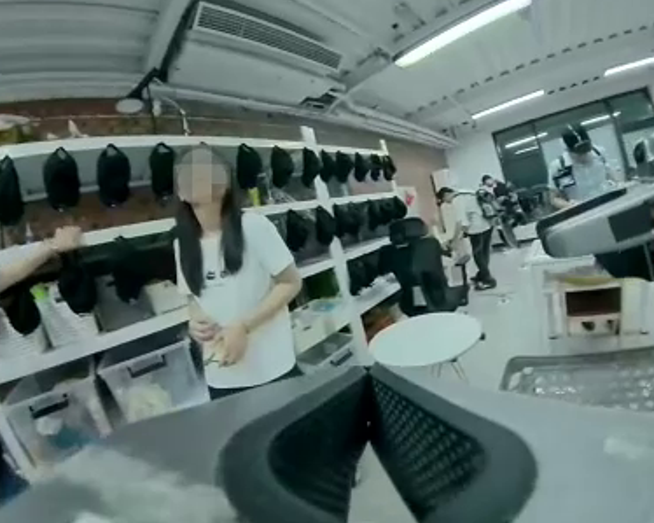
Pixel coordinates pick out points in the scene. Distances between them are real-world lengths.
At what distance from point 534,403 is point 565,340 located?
2229mm

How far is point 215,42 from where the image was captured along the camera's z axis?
1.361 meters

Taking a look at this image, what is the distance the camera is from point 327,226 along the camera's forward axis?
1726 mm

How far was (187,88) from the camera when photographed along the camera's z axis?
170.4 centimetres

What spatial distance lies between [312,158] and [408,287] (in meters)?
1.219

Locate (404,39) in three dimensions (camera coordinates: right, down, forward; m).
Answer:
(0.684, -2.093, 1.920)

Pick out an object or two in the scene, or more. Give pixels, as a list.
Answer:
- wire mesh basket (633, 376)

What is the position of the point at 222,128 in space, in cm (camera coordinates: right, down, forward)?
(-89.8, -109.4, 201.2)

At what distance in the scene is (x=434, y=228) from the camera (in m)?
3.718

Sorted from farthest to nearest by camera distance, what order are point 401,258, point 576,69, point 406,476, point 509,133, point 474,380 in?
point 509,133 → point 576,69 → point 401,258 → point 474,380 → point 406,476

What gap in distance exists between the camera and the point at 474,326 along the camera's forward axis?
40.30 inches

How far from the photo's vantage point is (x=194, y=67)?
4.884 ft

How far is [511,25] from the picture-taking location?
5.526 ft

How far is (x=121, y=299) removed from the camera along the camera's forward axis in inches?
40.17

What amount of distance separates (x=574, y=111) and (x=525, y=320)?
176.81 inches

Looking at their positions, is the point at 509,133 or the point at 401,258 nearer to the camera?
the point at 401,258

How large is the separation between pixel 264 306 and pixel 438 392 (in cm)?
76.2

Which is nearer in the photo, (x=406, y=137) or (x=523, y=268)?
(x=523, y=268)
